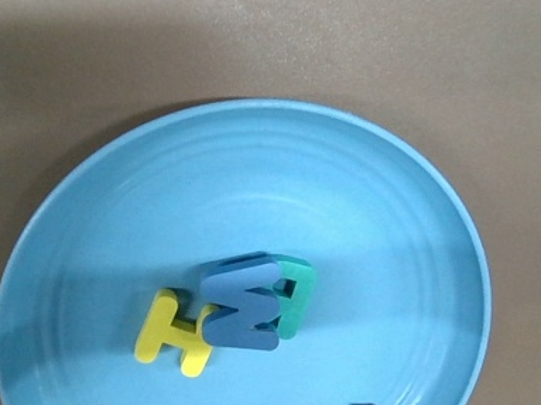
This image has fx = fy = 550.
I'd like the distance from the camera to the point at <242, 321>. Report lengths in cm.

21.9 cm

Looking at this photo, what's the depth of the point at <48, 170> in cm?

20.6 cm

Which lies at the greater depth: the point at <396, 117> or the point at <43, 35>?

the point at <396, 117>

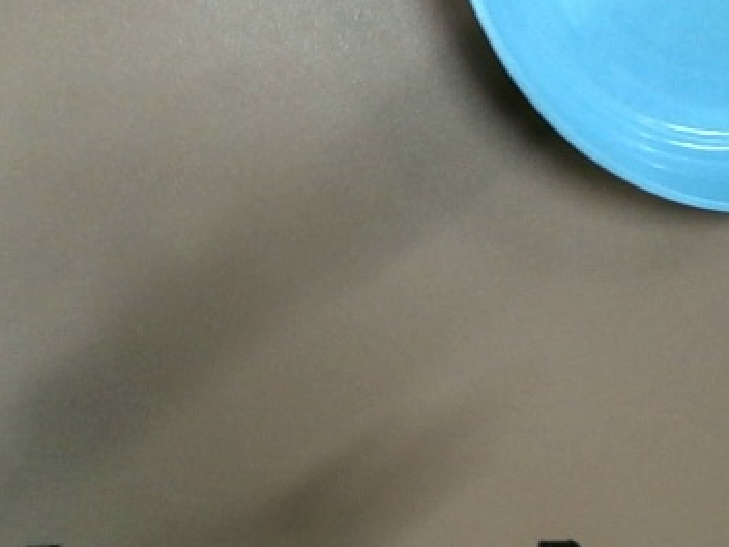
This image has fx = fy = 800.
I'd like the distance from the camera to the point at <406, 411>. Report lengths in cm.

25.9 cm

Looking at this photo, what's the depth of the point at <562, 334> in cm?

25.9 cm

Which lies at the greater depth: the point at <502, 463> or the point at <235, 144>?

the point at <502, 463>

